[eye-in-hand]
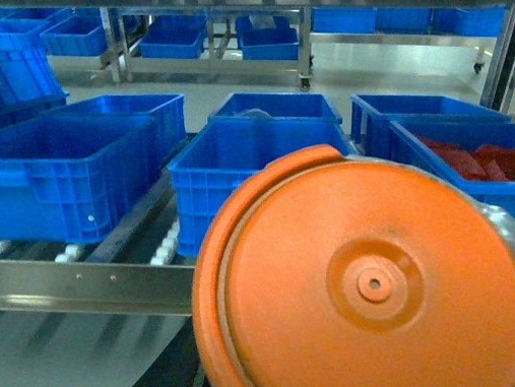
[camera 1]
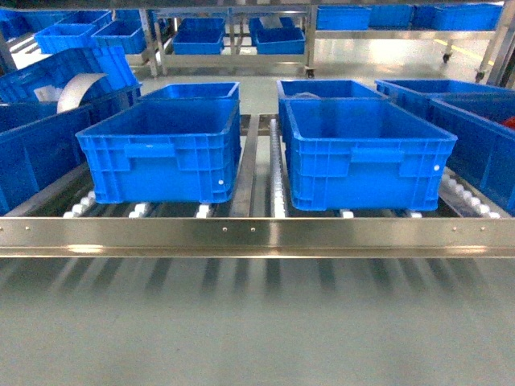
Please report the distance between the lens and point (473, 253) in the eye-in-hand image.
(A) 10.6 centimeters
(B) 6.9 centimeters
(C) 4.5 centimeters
B
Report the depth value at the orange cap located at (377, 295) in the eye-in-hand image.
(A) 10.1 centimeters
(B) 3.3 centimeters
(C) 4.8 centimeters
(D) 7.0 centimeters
D
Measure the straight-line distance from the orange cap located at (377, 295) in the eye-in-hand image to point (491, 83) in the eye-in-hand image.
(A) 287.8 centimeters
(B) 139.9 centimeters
B
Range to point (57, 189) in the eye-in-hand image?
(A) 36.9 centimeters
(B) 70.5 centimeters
B
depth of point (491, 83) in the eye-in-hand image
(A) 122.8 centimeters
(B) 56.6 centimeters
A
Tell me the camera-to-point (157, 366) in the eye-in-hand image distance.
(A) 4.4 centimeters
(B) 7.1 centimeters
B
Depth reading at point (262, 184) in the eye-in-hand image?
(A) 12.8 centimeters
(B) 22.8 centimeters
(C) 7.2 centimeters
C
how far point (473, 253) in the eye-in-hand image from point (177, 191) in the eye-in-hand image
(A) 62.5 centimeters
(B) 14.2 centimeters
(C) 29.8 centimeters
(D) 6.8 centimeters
A
